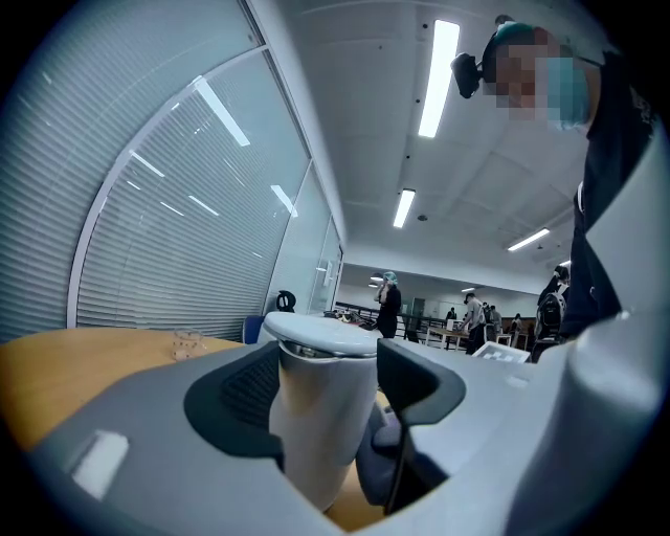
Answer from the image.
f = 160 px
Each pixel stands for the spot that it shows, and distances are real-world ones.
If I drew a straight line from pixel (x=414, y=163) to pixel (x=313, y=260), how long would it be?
Approximately 8.1 feet.
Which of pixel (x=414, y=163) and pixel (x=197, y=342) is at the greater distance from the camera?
Pixel (x=414, y=163).
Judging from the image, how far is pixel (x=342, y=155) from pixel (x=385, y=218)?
Approximately 6.9 feet.
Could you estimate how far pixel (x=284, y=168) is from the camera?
Approximately 3.5 feet.
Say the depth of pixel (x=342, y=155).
Approximately 8.3 feet.
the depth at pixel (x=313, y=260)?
Approximately 6.9 feet.
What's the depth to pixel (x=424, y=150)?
Approximately 6.7 feet.
